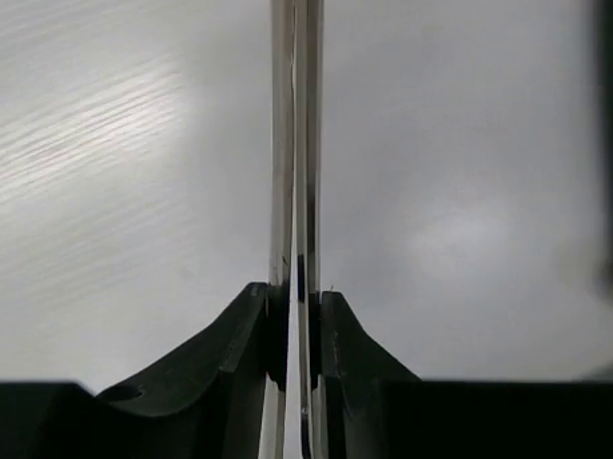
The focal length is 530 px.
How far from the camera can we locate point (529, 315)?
339 millimetres

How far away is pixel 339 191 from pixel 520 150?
0.111 m

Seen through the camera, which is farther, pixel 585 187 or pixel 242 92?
pixel 585 187

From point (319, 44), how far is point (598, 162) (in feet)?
0.616

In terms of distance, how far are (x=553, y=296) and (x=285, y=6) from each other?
0.802 ft

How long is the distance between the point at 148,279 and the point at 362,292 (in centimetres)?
12.3

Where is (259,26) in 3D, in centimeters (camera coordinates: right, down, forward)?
(-2.3, -10.2, 26.5)

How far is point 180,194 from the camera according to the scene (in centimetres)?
27.9

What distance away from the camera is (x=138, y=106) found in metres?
0.265

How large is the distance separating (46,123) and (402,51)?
18.6cm

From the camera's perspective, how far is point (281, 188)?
0.945ft

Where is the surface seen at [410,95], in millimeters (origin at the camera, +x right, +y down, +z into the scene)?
(57, -73, 288)

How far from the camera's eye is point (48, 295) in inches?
11.04

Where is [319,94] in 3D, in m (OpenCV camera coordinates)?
(0.007, -0.072, 0.279)

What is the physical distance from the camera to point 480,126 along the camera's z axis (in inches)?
11.80

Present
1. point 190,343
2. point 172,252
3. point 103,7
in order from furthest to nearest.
point 172,252 > point 103,7 > point 190,343

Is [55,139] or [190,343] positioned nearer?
[190,343]

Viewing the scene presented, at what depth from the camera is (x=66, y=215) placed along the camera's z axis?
27.2cm

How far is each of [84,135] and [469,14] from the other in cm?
21.1

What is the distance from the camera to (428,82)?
0.288 metres

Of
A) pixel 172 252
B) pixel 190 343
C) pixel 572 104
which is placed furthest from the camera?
pixel 572 104

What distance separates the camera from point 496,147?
30.5 cm

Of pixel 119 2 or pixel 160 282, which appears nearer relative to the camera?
pixel 119 2
